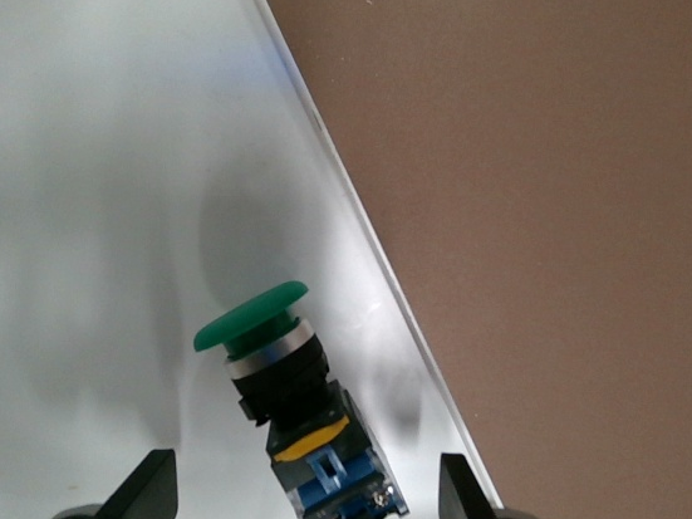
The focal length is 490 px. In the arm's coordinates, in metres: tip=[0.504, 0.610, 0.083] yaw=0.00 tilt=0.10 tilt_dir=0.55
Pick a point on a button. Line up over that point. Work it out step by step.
Button: pixel (294, 409)
Spot straight below the gripper: (312, 467)
Offset right in the picture ≈ -0.006 m
Offset up in the picture ≈ 0.026 m
Picture right, in the arm's axes = (cos(yaw), sin(yaw)) = (cos(0.00), sin(0.00)) = (1.000, 0.000)
Picture up, in the arm's axes = (-sin(yaw), cos(yaw)) = (0.000, 1.000)
Move = offset right × picture right + offset up × picture up = -0.006 × (1.000, 0.000) + 0.026 × (0.000, 1.000) = (-0.006, 0.026) m
Goal = tip + move = (0.504, 0.610) + (-0.006, 0.026) = (0.498, 0.636) m
Length of the move = √((-0.006)² + 0.026²) = 0.027 m
Lined up already (within 0.02 m)? 0.027 ≥ 0.02, so no
